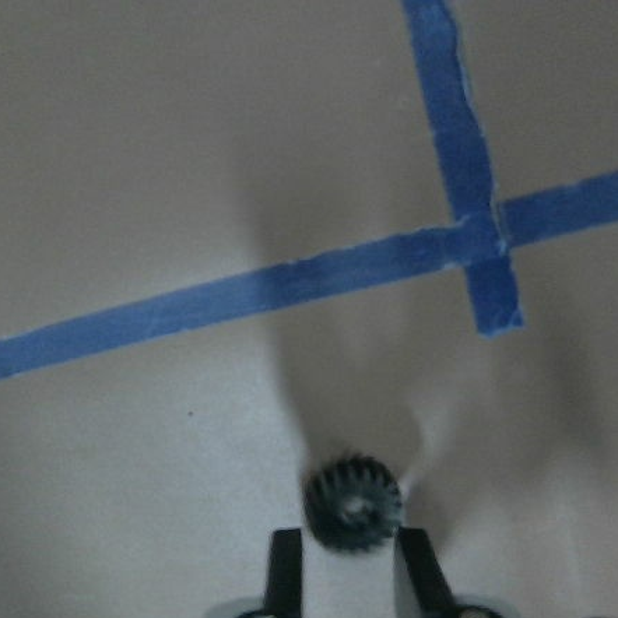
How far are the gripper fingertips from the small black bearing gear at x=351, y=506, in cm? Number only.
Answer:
1.9
